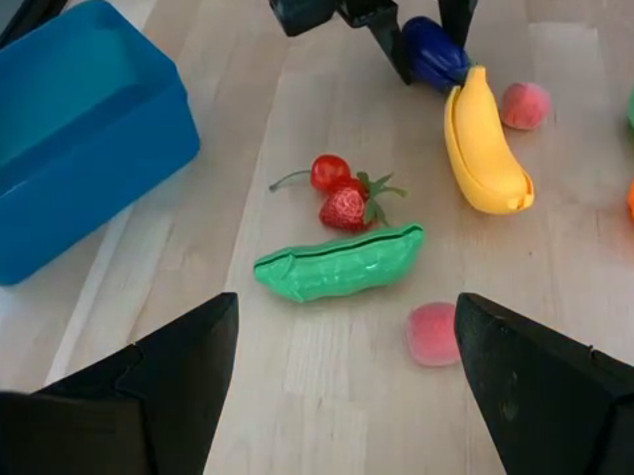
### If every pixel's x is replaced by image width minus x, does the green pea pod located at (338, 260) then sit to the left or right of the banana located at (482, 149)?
right

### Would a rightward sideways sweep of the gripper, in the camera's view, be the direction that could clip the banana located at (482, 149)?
yes

